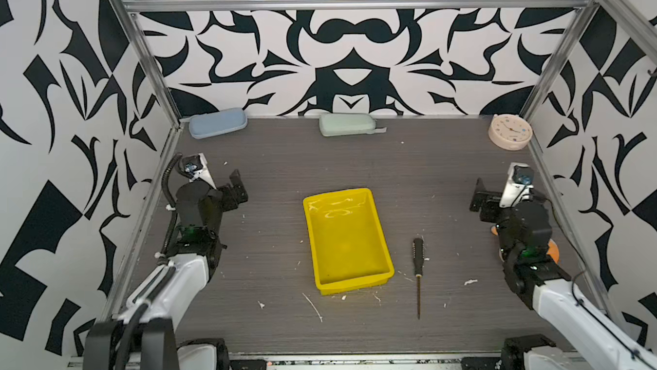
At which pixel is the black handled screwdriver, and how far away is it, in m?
(417, 247), 0.923 m
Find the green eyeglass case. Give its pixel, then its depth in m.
(330, 125), 1.171 m
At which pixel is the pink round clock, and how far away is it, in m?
(509, 131), 1.165 m
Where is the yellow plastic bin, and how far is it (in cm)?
(348, 250), 93.0 cm
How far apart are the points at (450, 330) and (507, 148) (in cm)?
59.8
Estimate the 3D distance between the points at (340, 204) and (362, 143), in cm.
24.8
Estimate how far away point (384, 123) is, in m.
1.23
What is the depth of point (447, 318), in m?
0.84
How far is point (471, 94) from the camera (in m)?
1.22
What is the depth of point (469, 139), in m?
1.18
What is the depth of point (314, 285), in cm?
81.2
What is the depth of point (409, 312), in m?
0.84
